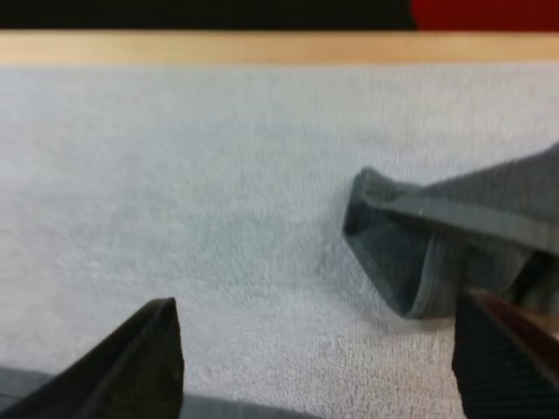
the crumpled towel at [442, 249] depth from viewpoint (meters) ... 0.289
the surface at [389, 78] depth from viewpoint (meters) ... 0.397
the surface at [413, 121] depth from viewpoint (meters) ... 0.376
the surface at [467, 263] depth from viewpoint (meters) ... 0.289
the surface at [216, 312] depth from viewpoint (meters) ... 0.328
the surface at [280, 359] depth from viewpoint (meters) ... 0.309
